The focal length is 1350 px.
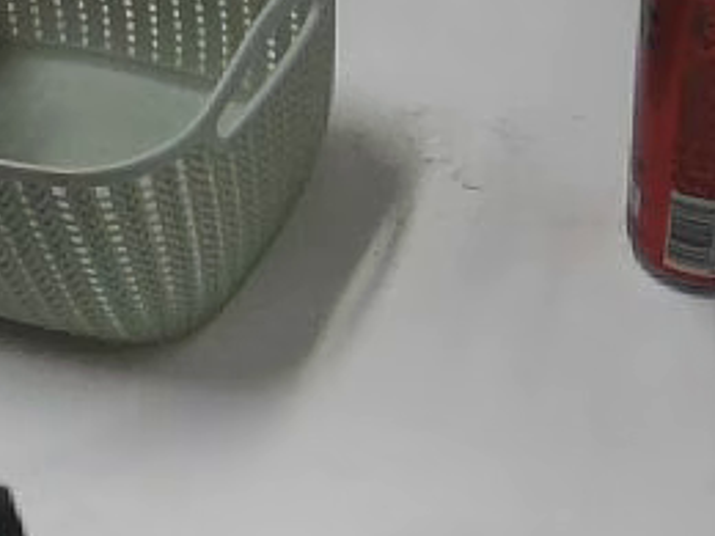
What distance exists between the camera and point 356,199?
47.2cm

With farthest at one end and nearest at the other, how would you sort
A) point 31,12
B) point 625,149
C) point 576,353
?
point 31,12
point 625,149
point 576,353

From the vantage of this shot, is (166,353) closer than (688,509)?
No

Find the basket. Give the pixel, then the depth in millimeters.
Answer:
(26, 83), 528 millimeters

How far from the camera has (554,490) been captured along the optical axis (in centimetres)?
37.9

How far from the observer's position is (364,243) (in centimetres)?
45.7

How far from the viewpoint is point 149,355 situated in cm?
43.1

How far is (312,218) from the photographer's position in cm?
46.8

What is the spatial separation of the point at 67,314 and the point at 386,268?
0.343ft

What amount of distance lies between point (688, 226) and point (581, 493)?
0.089m

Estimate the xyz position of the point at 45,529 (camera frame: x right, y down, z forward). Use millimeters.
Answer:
(-90, 75, 389)

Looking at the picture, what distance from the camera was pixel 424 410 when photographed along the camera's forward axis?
0.404 m

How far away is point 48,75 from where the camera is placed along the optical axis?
53.0 cm

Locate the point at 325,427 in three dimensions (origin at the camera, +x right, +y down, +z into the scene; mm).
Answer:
(-9, 48, 404)

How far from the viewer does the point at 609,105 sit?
49.3 centimetres

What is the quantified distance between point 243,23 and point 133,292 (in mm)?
141

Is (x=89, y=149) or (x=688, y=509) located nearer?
(x=688, y=509)

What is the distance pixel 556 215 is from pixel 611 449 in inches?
3.90
